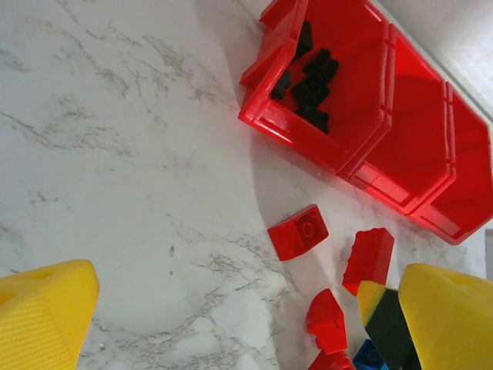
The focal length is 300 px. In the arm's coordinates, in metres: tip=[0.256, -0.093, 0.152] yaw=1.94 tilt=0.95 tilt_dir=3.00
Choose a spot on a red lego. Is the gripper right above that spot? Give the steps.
Red lego: at (303, 230)
Spot straight below the gripper: (133, 270)
Error right in the picture ≈ 0.142 m
Error up in the picture ≈ 0.036 m
Picture right, in the arm's axes = (cos(yaw), sin(yaw)) = (cos(1.94), sin(1.94)) = (-0.361, 0.933)
Picture up, in the arm's axes = (-sin(yaw), cos(yaw)) = (-0.933, -0.361)
Move = error right × picture right + error up × picture up = 0.142 × (-0.361, 0.933) + 0.036 × (-0.933, -0.361) = (-0.085, 0.119) m
Goal = tip + move = (0.256, -0.093) + (-0.085, 0.119) = (0.171, 0.026) m
Length of the move = √((-0.085)² + 0.119²) = 0.146 m
Lined up (within 0.02 m)? 0.146 ≥ 0.02, so no
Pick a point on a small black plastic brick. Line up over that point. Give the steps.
Small black plastic brick: at (305, 42)
Spot straight below the gripper: (133, 270)
Error right in the picture ≈ 0.141 m
Error up in the picture ≈ 0.231 m
Picture right, in the arm's axes = (cos(yaw), sin(yaw)) = (cos(1.94), sin(1.94)) = (-0.361, 0.933)
Picture up, in the arm's axes = (-sin(yaw), cos(yaw)) = (-0.933, -0.361)
Move = error right × picture right + error up × picture up = 0.141 × (-0.361, 0.933) + 0.231 × (-0.933, -0.361) = (-0.266, 0.048) m
Goal = tip + move = (0.256, -0.093) + (-0.266, 0.048) = (-0.010, -0.045) m
Length of the move = √((-0.266)² + 0.048²) = 0.270 m
Lined up before moving (within 0.02 m)? 0.270 ≥ 0.02, so no
